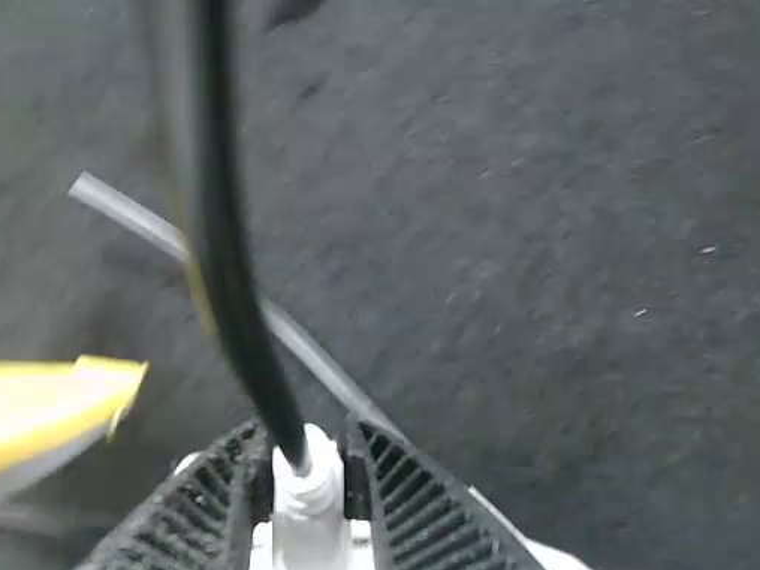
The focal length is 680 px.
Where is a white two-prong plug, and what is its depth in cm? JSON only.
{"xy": [305, 524], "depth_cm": 12.2}
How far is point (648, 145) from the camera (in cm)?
18.5
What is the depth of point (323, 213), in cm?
19.7
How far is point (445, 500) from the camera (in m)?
0.105
